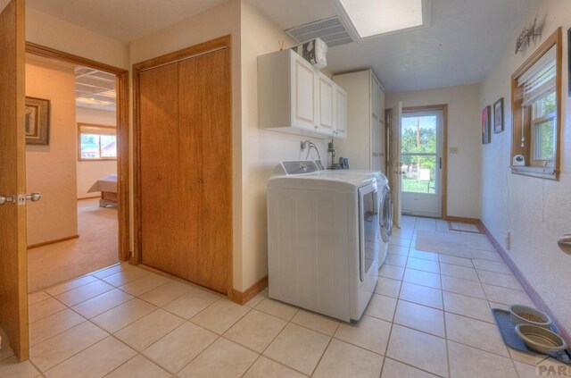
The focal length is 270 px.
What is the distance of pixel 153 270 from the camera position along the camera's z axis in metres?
2.70

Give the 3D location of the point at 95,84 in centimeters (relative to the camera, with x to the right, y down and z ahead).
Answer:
(-337, -185, 483)

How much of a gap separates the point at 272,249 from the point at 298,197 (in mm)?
483

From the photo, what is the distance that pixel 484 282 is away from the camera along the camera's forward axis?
2393mm

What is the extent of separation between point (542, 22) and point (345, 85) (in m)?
2.01

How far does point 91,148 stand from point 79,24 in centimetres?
588

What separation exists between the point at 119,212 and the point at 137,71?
1.45 metres

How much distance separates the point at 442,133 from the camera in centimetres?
474

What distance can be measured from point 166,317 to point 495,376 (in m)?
1.98

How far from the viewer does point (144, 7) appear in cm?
210

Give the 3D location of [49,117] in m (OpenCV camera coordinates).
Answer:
(-3.08, -0.93, 3.55)

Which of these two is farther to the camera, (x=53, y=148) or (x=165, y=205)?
(x=53, y=148)

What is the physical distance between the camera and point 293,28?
2.45m

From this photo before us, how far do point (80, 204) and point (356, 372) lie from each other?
7161mm

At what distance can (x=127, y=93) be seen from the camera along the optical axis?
9.02 feet

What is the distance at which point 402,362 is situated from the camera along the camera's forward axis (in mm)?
1484

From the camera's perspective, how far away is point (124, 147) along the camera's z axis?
9.10ft

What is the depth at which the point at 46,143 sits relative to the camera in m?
3.56

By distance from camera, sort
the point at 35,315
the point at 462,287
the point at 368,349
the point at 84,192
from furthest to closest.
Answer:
the point at 84,192 → the point at 462,287 → the point at 35,315 → the point at 368,349

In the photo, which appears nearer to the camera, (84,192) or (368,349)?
(368,349)

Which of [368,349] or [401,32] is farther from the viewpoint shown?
[401,32]

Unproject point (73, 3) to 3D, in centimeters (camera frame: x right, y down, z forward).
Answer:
(-160, -140, 205)

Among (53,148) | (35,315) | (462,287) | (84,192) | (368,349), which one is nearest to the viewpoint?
(368,349)
